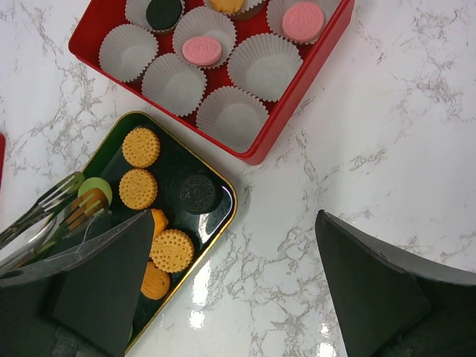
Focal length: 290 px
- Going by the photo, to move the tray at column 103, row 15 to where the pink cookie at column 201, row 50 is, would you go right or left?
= right
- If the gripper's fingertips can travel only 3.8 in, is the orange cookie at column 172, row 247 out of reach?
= Yes
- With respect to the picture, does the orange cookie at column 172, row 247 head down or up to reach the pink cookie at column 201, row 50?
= up
